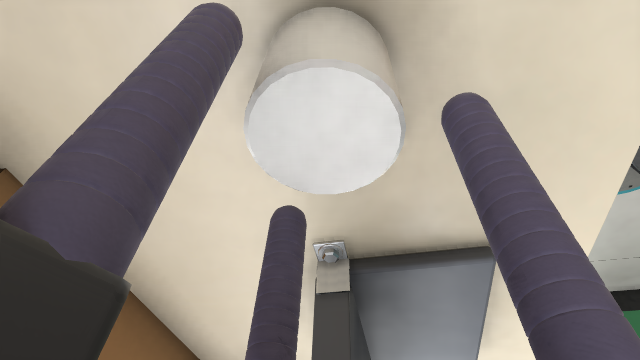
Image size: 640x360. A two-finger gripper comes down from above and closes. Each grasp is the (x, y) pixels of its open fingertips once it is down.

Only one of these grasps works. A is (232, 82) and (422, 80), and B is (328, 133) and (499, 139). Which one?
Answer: A

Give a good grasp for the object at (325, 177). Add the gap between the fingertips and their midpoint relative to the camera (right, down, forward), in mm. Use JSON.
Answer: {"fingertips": [[231, 92], [422, 100]], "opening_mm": 82, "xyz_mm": [3, -36, 154]}

